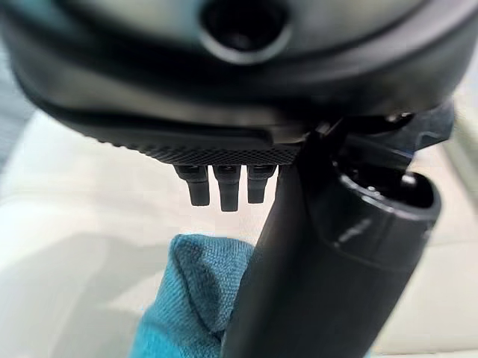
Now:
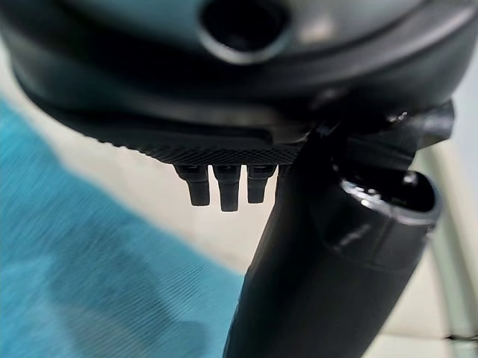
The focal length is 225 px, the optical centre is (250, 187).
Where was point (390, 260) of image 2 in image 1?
on the gripper
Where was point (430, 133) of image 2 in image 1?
on the gripper
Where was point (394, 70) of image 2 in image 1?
on the gripper
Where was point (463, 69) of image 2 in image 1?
on the gripper
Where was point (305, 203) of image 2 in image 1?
on the gripper
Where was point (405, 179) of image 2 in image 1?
on the gripper
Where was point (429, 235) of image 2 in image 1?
on the gripper
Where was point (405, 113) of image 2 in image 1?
on the gripper
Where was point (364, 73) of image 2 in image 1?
on the gripper
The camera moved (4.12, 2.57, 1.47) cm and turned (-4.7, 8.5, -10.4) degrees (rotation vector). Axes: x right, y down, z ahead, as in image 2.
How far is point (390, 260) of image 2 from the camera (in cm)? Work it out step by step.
Same point in image 1: it moves with the camera, so can't triangulate
Estimated depth ≈ 6.7 cm
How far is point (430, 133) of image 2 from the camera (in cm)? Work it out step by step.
Same point in image 1: it moves with the camera, so can't triangulate
Estimated depth ≈ 7.3 cm
